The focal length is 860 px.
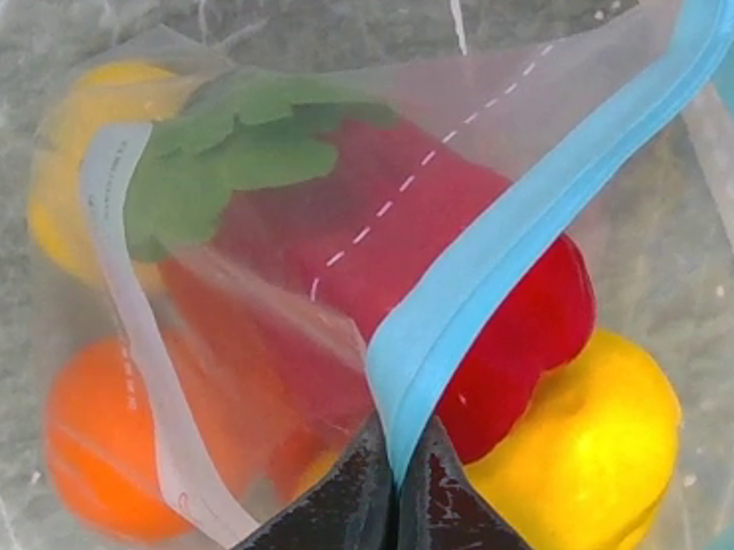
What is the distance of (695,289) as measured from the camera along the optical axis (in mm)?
406

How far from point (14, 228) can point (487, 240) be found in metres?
0.263

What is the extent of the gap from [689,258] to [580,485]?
0.739 feet

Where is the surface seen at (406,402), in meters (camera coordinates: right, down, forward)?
(0.006, 0.017, 0.116)

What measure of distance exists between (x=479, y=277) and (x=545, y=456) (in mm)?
112

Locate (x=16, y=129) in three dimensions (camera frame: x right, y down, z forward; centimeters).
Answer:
(-13.2, -5.5, 34.0)

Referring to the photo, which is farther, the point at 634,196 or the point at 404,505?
the point at 634,196

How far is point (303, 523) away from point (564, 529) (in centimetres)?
14.1

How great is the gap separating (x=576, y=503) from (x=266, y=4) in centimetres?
24.3

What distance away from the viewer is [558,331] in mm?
197

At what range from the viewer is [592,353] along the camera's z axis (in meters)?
0.229

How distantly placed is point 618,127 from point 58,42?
27.0 centimetres

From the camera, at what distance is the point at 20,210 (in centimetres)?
34.0

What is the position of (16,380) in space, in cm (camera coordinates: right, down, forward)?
(-13.3, 4.1, 33.8)

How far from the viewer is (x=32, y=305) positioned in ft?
1.115

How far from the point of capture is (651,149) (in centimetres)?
40.1

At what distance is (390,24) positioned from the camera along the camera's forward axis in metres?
0.374

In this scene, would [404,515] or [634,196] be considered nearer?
[404,515]

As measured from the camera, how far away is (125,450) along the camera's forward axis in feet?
0.958

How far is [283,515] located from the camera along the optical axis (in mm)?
96
